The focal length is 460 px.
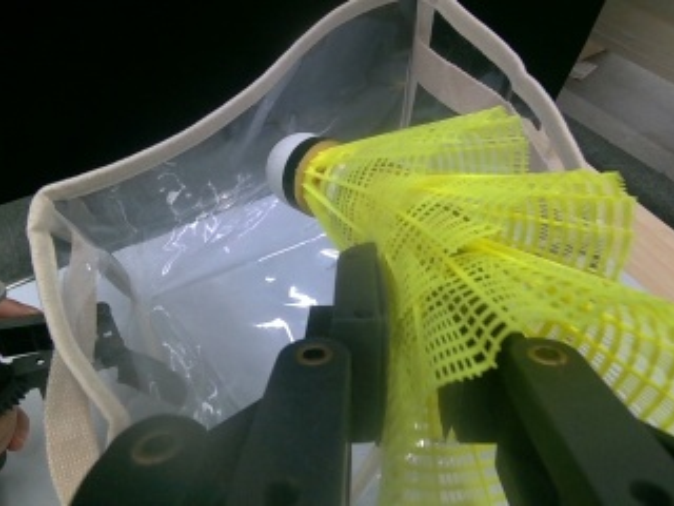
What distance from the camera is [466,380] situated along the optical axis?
0.075m

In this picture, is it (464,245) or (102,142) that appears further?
(102,142)

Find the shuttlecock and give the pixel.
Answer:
[485, 243]

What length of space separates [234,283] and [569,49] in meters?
1.143

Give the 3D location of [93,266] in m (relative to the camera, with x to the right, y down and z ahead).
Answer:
(-0.123, 0.007, 0.237)

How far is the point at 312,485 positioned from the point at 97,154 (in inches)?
46.08

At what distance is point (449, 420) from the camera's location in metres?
0.079

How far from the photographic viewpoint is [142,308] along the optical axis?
0.374 meters

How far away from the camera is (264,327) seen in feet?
1.187

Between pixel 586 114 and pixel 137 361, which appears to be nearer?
pixel 137 361

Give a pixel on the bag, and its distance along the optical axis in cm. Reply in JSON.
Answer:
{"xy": [177, 243], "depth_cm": 41.7}

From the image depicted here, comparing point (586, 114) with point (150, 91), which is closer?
point (150, 91)

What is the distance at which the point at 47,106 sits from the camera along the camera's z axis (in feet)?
3.040

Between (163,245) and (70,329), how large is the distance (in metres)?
0.245

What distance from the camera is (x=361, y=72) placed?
0.293 meters

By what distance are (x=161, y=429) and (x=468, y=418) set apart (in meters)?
0.049

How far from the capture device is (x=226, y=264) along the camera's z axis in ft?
1.312

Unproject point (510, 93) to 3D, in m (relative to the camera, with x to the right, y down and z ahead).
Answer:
(0.094, -0.086, 0.241)

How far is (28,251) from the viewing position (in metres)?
1.230
